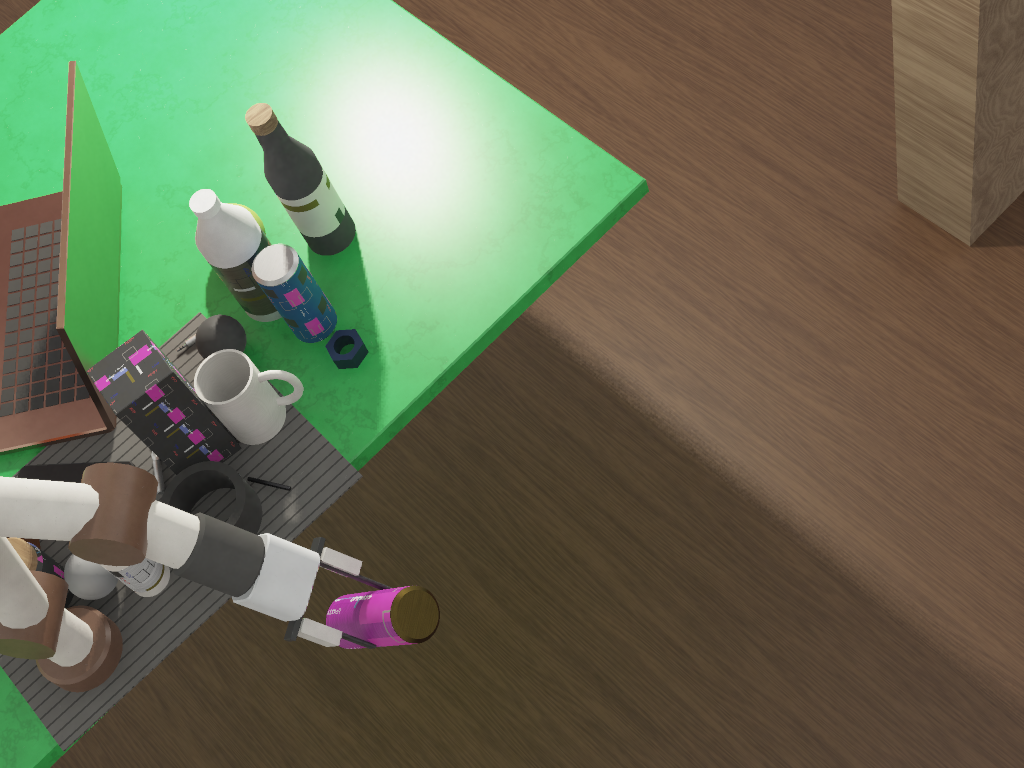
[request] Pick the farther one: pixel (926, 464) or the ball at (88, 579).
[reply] Probably pixel (926, 464).
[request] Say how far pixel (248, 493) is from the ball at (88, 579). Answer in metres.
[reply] Straight line: 0.19 meters.
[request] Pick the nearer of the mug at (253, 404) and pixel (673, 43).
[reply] The mug at (253, 404), it seems.
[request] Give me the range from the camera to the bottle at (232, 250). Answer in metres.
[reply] I'd estimate 1.67 meters.
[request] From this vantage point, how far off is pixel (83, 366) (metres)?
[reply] 1.64 meters from the camera.
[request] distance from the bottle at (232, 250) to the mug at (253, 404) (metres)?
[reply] Around 0.17 meters, point to point.
